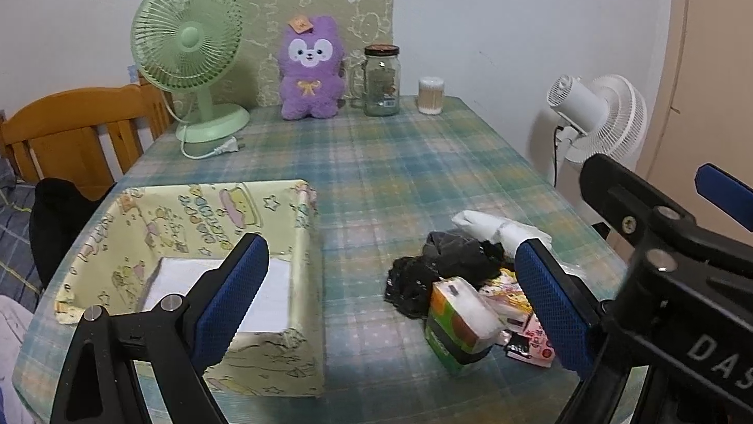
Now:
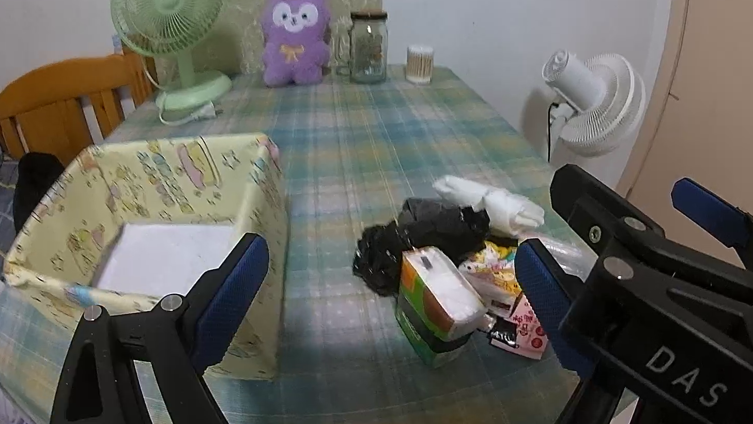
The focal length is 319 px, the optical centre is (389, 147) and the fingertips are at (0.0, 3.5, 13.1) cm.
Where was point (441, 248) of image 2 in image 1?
[465, 277]
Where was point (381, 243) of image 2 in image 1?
[411, 274]
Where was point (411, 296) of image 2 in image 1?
[441, 318]
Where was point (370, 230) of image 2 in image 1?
[399, 261]
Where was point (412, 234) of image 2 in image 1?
[440, 266]
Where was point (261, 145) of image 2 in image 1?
[301, 191]
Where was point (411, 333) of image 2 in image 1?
[439, 349]
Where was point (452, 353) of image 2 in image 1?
[476, 364]
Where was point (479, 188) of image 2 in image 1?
[494, 221]
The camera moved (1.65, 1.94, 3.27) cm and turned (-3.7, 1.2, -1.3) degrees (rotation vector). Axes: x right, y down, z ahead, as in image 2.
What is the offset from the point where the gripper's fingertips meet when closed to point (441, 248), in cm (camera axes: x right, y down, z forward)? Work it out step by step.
Match in image 1: (465, 277)
Lens distortion: too large to triangulate
Estimated depth ~ 19.7 cm
Right of the camera ~ 3.4 cm
Down from the camera ~ 6.5 cm
Offset = (right, down, depth) - fingertips = (3.4, 6.5, 19.7) - (0.0, 3.5, 13.1) = (3.4, 3.0, 6.6) cm
Between the fingers? no
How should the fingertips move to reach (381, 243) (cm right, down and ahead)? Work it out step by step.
Match in image 1: (411, 274)
Lens distortion: too large to triangulate
Estimated depth ~ 21.4 cm
Right of the camera ~ -0.6 cm
Down from the camera ~ 6.6 cm
Offset = (right, down, depth) - fingertips = (-0.6, 6.6, 21.4) - (0.0, 3.5, 13.1) = (-0.6, 3.1, 8.3) cm
Between the fingers? no
